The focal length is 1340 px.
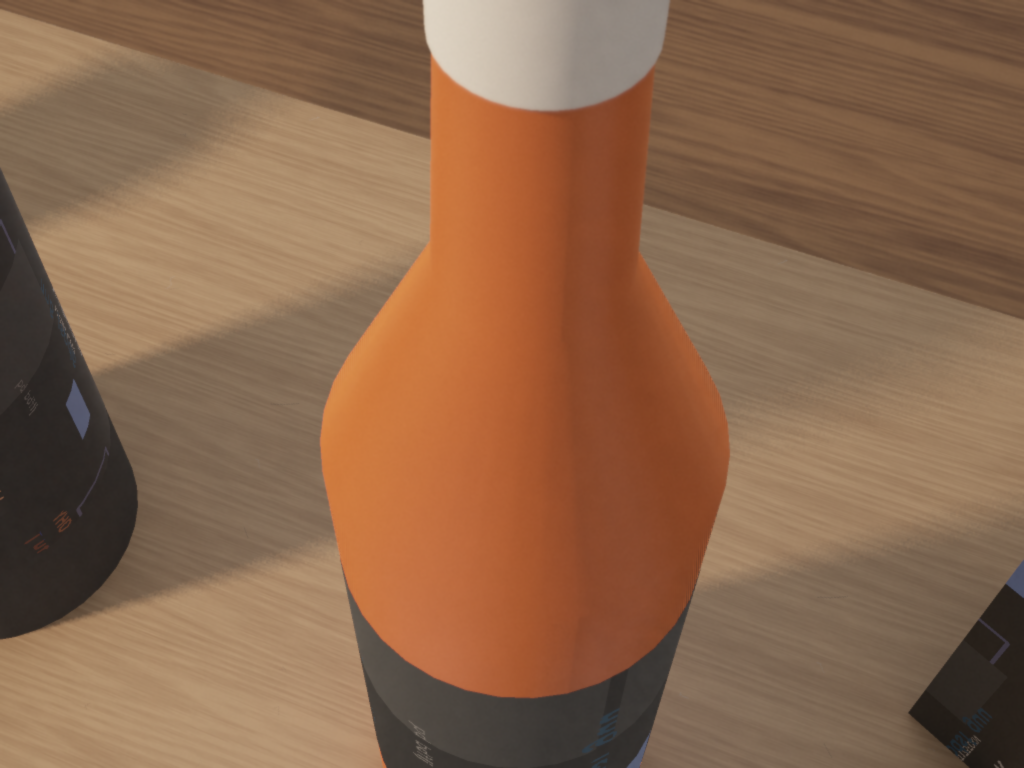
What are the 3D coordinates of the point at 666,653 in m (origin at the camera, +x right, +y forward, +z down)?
(0.032, 0.280, 0.056)

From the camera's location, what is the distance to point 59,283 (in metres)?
0.500

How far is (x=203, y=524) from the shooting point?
0.446 metres

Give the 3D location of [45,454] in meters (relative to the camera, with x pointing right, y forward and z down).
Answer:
(-0.129, 0.371, 0.019)

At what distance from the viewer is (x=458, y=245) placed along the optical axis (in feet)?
0.616

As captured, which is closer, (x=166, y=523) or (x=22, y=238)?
(x=22, y=238)

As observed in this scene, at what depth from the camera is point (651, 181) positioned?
1.662 meters

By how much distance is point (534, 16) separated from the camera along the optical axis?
14.8 centimetres

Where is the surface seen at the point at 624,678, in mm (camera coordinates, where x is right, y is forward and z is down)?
(22, 266, 58)

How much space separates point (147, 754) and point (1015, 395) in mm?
318

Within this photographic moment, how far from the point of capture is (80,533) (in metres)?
0.407

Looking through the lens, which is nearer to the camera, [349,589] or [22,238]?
[349,589]

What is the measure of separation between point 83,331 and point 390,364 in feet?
0.993

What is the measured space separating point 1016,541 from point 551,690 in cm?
24.9

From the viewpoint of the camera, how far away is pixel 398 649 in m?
0.261

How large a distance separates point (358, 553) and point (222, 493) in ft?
0.735

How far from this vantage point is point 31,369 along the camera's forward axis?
0.350 metres

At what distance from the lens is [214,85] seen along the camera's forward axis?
0.558 metres

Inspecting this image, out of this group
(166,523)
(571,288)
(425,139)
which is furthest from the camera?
(425,139)

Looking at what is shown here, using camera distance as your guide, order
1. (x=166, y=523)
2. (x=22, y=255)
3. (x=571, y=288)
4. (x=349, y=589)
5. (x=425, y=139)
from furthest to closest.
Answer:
1. (x=425, y=139)
2. (x=166, y=523)
3. (x=22, y=255)
4. (x=349, y=589)
5. (x=571, y=288)

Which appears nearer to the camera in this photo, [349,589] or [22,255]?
[349,589]

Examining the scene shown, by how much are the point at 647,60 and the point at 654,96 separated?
5.332ft

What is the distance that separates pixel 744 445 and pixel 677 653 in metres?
0.082
